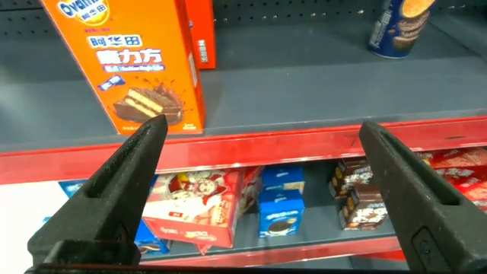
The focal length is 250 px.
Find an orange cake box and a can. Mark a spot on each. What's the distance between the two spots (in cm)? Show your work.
Orange cake box: at (127, 38), depth ≈ 19.4 cm
Can: at (401, 22), depth ≈ 35.8 cm
Difference in the image plane ≈ 33.4 cm
Depth difference = 35.8 - 19.4 = 16.4 cm
Straight-line distance = sqrt(difference in the image plane^2 + depth difference^2) = sqrt(33.4^2 + 16.4^2) = 37.2 cm
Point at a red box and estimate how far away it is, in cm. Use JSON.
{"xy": [192, 205], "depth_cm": 37.7}
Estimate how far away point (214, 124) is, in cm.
28.3
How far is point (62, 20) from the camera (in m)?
0.181
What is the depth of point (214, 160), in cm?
27.7
